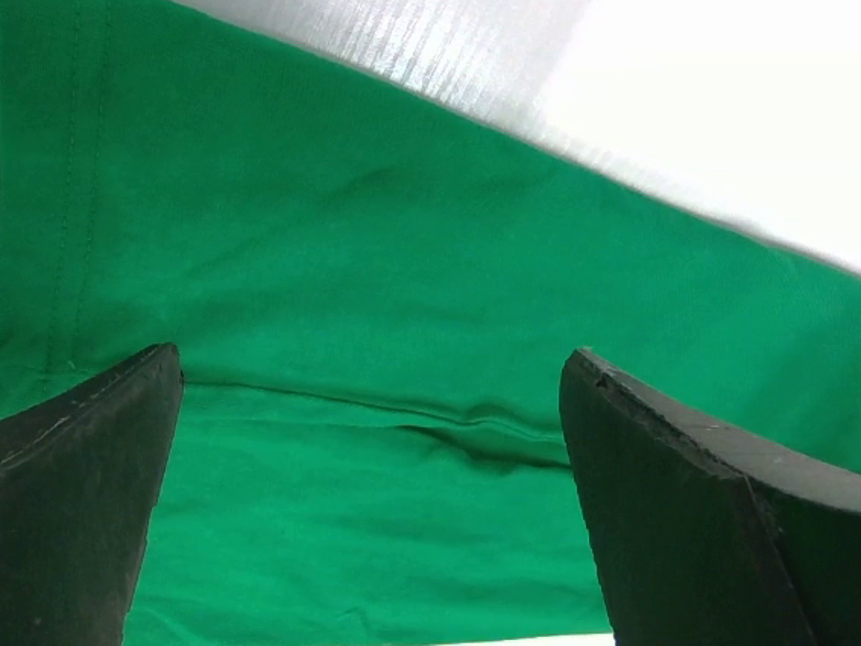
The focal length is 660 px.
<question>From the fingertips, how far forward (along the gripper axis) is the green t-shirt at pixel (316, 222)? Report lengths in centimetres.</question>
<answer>5.1 centimetres</answer>
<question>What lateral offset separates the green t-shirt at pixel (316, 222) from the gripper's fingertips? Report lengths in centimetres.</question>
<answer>1.3 centimetres to the left</answer>
